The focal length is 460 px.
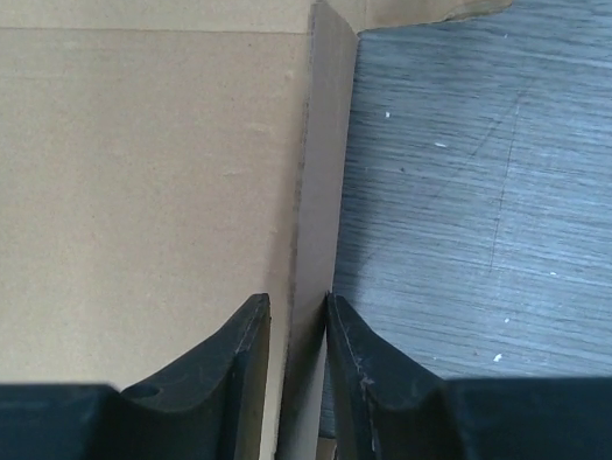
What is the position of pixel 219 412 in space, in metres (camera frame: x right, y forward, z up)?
(-0.012, 0.065, -0.026)

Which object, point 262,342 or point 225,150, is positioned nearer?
point 262,342

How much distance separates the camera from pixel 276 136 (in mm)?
171

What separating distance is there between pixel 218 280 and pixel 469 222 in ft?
0.34

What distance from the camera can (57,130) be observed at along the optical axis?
0.19m

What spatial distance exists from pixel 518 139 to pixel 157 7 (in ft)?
0.44

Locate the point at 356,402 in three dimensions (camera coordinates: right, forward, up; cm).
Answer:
(0.7, 6.6, -2.5)

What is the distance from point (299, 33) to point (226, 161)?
0.05 meters

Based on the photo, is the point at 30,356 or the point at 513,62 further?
the point at 30,356

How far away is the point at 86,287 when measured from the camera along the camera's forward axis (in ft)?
0.68

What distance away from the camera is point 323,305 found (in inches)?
5.84

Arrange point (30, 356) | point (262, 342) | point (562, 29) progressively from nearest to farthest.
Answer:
point (262, 342), point (562, 29), point (30, 356)

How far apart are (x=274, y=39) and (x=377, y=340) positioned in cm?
11.2

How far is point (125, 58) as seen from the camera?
17.3 cm

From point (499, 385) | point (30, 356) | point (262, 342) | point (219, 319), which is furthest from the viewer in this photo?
point (30, 356)

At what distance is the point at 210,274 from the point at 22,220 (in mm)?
91

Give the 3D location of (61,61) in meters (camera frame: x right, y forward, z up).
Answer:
(-0.096, 0.179, 0.066)

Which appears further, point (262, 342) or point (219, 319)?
point (219, 319)

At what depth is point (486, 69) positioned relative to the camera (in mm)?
153

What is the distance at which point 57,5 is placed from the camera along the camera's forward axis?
0.17 m

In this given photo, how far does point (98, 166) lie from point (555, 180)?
17.6 cm

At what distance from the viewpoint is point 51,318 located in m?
0.21

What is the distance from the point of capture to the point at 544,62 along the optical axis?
149mm
